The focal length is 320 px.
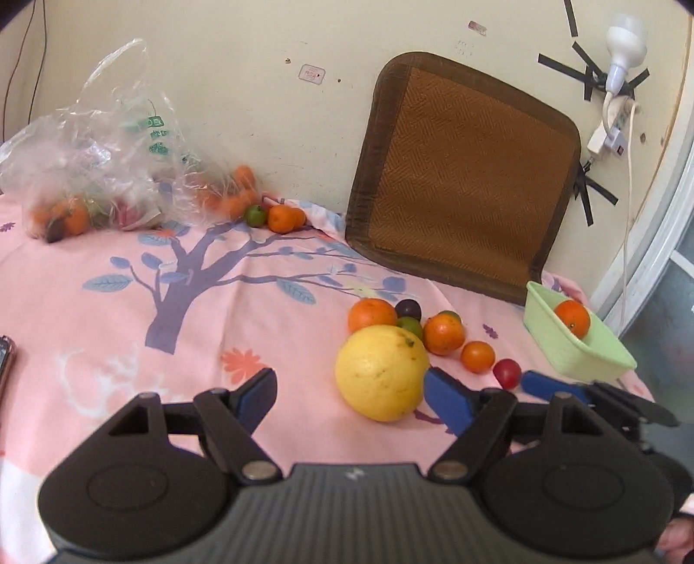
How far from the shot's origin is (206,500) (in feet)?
0.154

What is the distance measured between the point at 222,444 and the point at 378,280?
33.0 centimetres

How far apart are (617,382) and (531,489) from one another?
520 millimetres

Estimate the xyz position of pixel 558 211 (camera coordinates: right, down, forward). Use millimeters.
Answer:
(376, -161, 496)

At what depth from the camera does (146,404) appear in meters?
0.079

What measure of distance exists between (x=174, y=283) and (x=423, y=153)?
38.1 cm

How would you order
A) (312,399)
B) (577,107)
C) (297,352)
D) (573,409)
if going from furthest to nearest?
(577,107)
(297,352)
(312,399)
(573,409)

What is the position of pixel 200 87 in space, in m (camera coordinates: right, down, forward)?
(-0.223, -0.305, 0.354)

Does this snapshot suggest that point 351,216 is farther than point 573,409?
Yes

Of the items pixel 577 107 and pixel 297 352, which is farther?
pixel 577 107

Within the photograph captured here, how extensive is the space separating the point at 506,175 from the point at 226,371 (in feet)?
1.608

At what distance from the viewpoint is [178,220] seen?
1.067 ft

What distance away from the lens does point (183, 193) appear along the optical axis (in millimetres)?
308

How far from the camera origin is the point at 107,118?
9.72 inches

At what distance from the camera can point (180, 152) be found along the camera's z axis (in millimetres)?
302

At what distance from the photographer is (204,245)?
1.031 feet

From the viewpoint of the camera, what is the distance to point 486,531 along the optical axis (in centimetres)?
4.1
